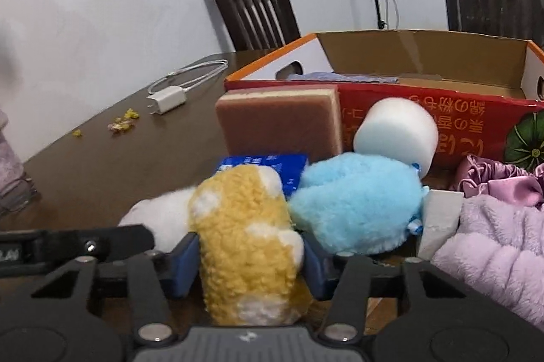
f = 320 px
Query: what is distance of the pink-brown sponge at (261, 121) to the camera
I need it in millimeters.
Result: ~246 mm
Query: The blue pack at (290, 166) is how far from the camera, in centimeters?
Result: ~23.3 cm
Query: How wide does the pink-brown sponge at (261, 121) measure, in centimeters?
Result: ~5.2 cm
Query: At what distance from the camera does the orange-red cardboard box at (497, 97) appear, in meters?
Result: ~0.166 m
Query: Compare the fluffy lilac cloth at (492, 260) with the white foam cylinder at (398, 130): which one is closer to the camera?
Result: the fluffy lilac cloth
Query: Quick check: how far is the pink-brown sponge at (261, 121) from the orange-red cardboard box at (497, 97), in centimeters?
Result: ~18.2 cm
